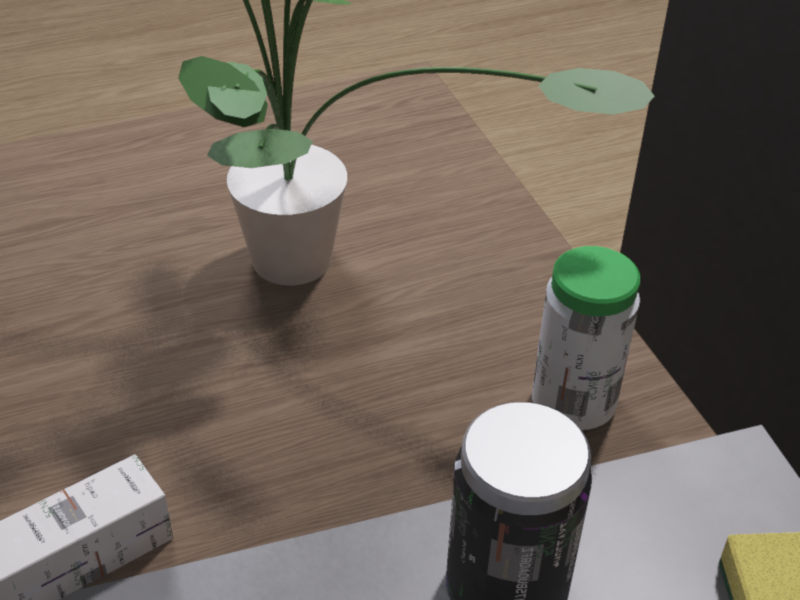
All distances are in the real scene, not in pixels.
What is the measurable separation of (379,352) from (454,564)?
0.23 meters

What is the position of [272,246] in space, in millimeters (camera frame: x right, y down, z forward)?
(-96, -40, 876)

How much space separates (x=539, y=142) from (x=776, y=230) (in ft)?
3.49

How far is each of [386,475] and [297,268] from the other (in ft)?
0.65

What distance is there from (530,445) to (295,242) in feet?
1.03

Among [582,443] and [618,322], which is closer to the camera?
[582,443]

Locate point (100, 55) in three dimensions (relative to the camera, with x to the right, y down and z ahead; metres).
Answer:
(-0.616, -0.503, 2.392)

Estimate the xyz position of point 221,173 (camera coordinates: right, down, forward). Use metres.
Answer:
(-0.156, -0.111, 1.016)

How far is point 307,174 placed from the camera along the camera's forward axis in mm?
882

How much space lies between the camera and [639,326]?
147.9 cm

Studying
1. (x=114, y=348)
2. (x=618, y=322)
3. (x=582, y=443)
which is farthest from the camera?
(x=114, y=348)

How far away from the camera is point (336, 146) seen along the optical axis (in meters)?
1.05

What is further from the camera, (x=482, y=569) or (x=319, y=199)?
(x=319, y=199)

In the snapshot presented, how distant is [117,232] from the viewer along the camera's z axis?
3.131 ft

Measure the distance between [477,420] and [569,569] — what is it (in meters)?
0.10

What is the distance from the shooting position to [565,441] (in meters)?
0.62

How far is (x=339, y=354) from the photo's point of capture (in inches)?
33.71

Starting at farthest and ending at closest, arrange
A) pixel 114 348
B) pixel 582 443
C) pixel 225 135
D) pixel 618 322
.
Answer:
pixel 225 135 → pixel 114 348 → pixel 618 322 → pixel 582 443

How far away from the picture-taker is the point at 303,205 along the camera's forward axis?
2.801 feet

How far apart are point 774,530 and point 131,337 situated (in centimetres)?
47.1

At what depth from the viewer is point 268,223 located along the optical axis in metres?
0.86

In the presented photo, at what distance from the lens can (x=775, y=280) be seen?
46.52 inches

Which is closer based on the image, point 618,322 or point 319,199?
point 618,322
